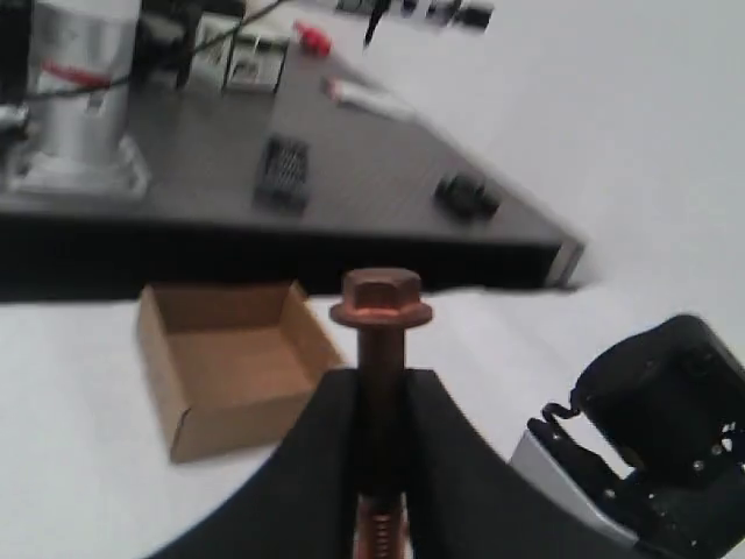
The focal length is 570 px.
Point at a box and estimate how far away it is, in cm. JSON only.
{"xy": [239, 358], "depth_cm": 52.6}
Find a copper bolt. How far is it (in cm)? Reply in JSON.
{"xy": [381, 303], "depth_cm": 10.7}
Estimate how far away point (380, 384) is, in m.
0.106
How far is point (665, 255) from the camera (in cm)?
87.4
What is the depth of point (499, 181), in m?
1.116
